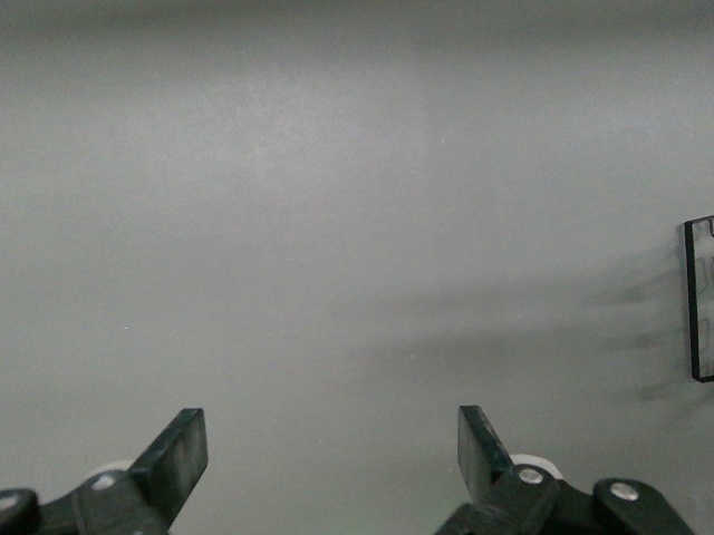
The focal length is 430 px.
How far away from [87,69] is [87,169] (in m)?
0.124

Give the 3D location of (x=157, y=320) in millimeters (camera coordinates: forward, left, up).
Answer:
(596, 280, -67)

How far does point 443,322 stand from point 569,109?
12.42 inches

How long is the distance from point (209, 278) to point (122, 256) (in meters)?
0.121

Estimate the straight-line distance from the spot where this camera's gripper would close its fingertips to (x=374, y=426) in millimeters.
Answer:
482

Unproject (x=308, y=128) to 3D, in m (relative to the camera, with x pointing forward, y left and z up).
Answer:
(0.547, 0.066, 0.182)

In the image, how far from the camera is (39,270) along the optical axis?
1.922 ft

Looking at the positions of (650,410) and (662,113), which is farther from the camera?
(650,410)

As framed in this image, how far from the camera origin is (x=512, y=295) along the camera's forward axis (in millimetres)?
582

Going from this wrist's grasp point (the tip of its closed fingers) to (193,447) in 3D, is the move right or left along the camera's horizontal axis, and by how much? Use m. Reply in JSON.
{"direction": "left", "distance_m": 0.044}

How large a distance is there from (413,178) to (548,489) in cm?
48.8

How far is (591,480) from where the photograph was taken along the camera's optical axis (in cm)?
62.9

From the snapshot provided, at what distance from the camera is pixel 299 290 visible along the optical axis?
0.585 m

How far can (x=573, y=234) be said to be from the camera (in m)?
0.566

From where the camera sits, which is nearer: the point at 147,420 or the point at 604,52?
the point at 604,52

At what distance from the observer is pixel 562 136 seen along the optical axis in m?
0.545

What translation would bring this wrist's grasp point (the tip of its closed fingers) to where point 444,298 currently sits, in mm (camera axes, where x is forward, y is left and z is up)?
(419, -124, 27)

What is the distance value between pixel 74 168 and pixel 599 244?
698 mm

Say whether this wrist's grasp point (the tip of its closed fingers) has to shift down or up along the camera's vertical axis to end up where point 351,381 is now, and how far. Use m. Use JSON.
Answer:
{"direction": "down", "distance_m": 0.091}

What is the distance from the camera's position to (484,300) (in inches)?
22.98

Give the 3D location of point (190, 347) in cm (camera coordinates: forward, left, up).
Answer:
(60.2, 23.8, -10.5)

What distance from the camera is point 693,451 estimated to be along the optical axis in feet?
2.029

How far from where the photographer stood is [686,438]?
2.019 feet

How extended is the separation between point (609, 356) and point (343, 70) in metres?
0.523

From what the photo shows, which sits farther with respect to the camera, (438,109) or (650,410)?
(650,410)
